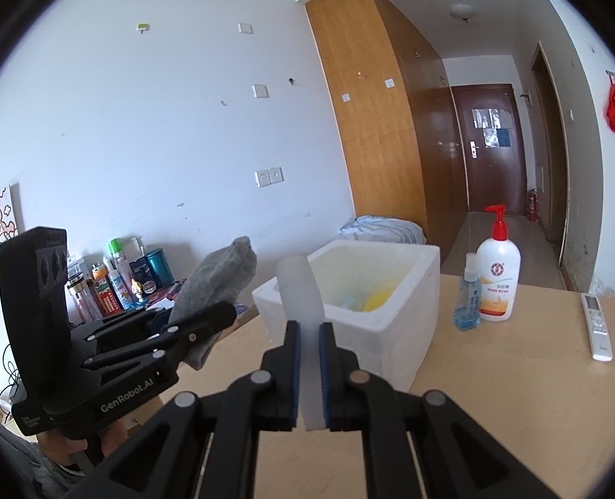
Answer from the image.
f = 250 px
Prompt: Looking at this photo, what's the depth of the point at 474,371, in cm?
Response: approx. 25.8 cm

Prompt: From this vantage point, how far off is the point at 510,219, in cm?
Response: approx. 269.1 cm

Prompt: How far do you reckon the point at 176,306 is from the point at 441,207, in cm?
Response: approx. 218.2 cm

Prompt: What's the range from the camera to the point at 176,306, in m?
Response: approx. 0.157 m

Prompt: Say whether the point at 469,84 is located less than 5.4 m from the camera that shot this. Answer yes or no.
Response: yes

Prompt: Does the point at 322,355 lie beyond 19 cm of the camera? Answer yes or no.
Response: no

